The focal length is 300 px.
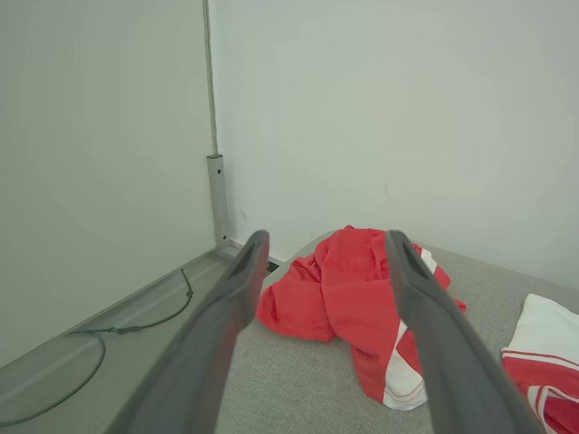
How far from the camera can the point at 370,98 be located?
585 mm

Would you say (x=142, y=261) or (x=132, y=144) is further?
(x=142, y=261)

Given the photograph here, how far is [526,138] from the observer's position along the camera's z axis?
45.7 centimetres

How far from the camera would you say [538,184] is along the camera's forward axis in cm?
47.0

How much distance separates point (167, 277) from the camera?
2.768ft

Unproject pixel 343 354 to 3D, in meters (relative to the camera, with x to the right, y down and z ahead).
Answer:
(0.052, 0.133, 0.282)

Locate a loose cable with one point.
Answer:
(130, 329)

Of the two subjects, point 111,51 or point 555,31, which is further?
point 111,51

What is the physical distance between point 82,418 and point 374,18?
0.90 metres

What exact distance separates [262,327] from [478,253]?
19.02 inches

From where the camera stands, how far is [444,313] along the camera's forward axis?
0.222ft

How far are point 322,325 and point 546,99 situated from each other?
0.51 metres

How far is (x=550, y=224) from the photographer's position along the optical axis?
47.7cm

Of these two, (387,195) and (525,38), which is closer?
(525,38)

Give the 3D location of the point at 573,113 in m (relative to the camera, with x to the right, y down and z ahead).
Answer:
(0.458, -0.167, 0.409)

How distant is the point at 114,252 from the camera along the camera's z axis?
2.218 feet

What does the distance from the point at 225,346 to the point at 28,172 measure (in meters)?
0.61

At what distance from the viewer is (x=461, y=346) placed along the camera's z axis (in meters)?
0.06
